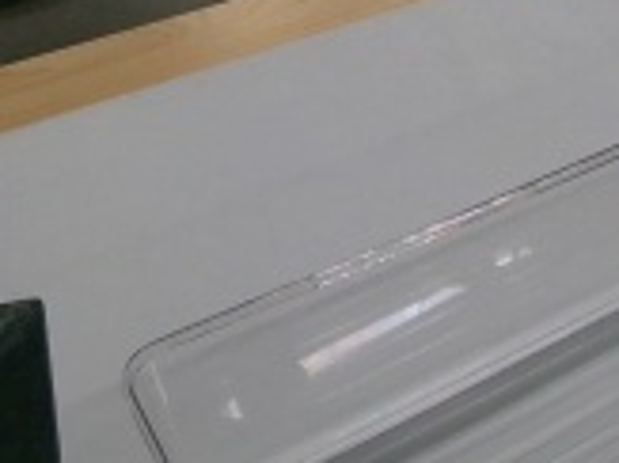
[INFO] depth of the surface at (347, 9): 19.3 in
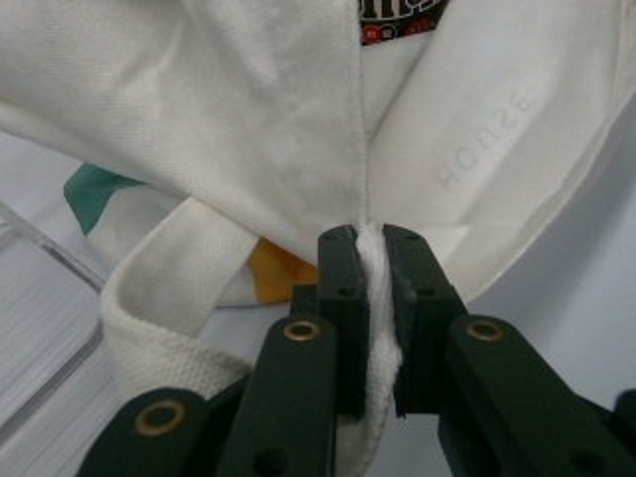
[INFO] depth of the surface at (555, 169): 6.1 in
